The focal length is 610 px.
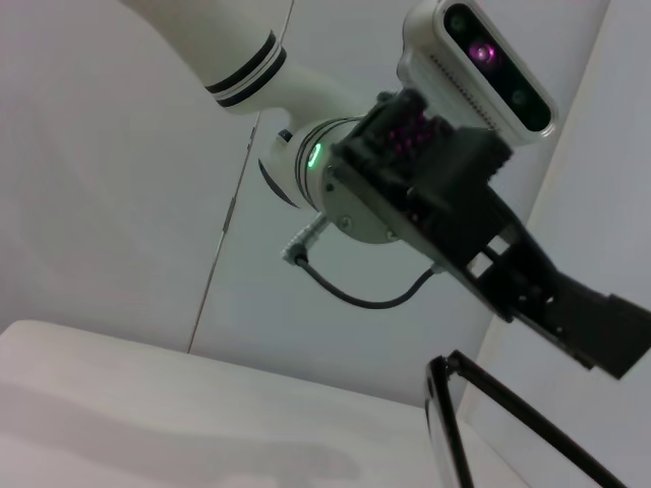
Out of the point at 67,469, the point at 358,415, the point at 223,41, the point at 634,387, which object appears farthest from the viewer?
the point at 358,415

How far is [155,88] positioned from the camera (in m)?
0.692

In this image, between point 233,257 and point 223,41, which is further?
point 233,257

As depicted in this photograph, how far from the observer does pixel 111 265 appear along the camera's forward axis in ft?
2.369

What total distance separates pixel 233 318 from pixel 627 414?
0.443 metres

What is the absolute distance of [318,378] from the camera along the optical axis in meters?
0.802

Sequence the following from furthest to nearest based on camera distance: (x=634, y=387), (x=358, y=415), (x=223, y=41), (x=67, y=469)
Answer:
(x=358, y=415) → (x=634, y=387) → (x=67, y=469) → (x=223, y=41)

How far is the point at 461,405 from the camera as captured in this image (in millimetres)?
846

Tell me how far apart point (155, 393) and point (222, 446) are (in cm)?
10.4

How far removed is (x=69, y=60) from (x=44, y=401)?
0.361 metres

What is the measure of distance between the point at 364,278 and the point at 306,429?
0.214 meters

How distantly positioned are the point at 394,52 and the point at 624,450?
1.608ft

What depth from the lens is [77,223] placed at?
70.5cm

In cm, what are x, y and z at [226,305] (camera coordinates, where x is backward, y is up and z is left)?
(-75.8, -7.4, 13.0)

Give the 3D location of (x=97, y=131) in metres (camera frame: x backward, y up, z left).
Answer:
(-0.690, 0.127, 0.261)

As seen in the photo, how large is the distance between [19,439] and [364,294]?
430 millimetres

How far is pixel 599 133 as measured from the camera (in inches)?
28.69

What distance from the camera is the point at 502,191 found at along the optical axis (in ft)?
2.636

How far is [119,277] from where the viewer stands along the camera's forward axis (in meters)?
0.726

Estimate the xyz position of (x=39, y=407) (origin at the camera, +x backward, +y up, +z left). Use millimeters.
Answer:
(-532, -138, 251)

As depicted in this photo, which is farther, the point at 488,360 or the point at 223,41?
the point at 488,360

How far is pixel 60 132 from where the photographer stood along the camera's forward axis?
26.91 inches
